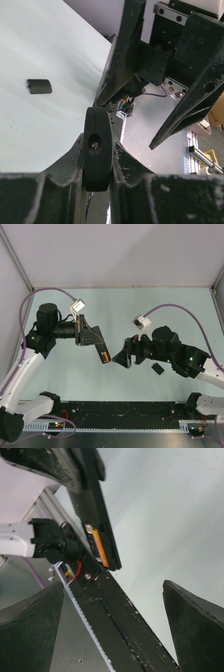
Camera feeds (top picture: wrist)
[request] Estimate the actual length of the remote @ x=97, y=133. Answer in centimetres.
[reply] 4.0 cm
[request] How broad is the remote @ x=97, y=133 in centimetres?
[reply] 1.4 cm
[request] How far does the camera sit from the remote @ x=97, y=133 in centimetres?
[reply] 9.5 cm
